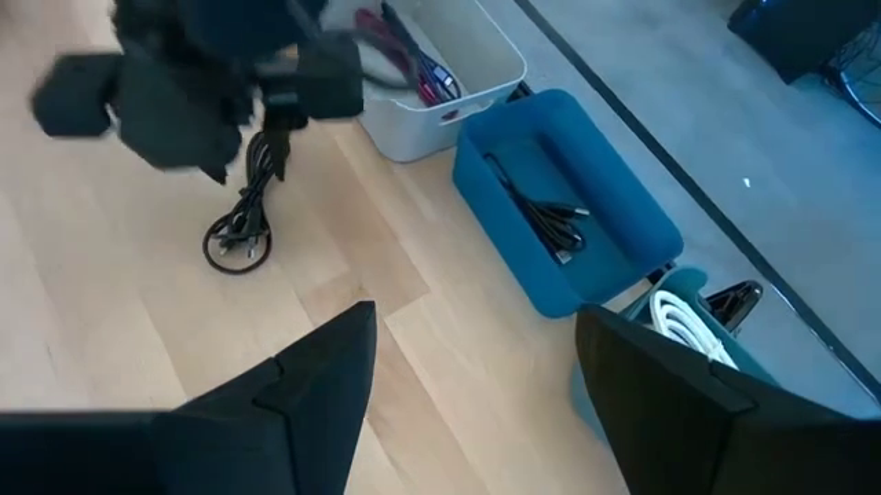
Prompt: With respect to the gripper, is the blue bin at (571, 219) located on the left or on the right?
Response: Right

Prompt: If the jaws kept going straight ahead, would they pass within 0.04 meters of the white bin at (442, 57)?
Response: No

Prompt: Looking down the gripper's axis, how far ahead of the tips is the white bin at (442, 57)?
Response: 0.425 meters

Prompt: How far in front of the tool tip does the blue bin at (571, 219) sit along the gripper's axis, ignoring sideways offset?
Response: 0.306 meters

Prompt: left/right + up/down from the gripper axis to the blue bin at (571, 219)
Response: Right 0.115 meters, down 0.069 meters

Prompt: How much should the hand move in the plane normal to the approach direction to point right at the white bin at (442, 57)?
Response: Left 0.006 meters, up 0.077 meters

